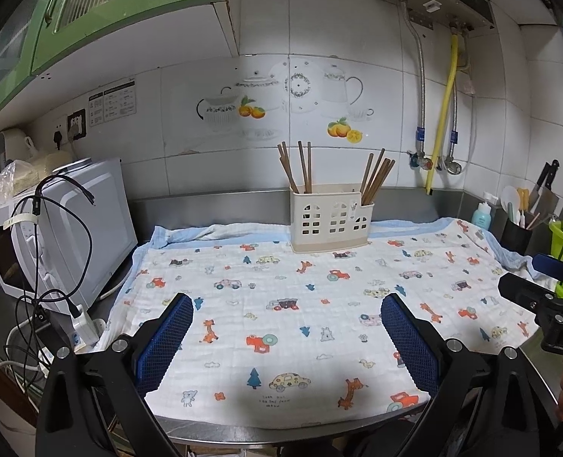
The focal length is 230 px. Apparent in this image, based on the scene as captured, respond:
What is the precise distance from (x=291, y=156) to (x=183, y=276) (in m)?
0.391

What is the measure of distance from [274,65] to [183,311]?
58.1cm

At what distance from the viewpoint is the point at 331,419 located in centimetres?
19.9

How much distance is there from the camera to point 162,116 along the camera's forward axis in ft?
1.634

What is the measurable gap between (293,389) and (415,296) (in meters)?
0.284

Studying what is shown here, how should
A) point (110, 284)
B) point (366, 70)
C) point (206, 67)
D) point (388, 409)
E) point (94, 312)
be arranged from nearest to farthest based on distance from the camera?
point (388, 409)
point (94, 312)
point (110, 284)
point (206, 67)
point (366, 70)

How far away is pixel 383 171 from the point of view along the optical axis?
0.429m

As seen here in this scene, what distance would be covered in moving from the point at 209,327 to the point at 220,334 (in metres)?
0.023

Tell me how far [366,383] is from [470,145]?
2.722ft

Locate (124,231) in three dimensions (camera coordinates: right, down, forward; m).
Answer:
(-0.389, 0.007, 0.489)

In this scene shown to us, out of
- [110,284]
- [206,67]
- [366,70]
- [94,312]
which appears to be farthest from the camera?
[366,70]

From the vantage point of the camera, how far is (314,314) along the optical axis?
1.193ft

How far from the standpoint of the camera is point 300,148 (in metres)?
0.486

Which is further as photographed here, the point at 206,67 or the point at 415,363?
the point at 206,67

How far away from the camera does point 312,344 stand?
30.8 centimetres

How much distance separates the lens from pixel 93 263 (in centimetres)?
35.5

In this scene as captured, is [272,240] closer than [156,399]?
No

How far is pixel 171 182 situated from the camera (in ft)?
1.896

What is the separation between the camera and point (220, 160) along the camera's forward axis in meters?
0.570

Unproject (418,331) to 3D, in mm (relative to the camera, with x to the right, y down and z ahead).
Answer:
(53, 40, 74)

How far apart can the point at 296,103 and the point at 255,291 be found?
17.62 inches

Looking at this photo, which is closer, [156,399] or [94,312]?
[156,399]

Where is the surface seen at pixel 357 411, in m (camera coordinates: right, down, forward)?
(0.087, 0.217, 0.203)
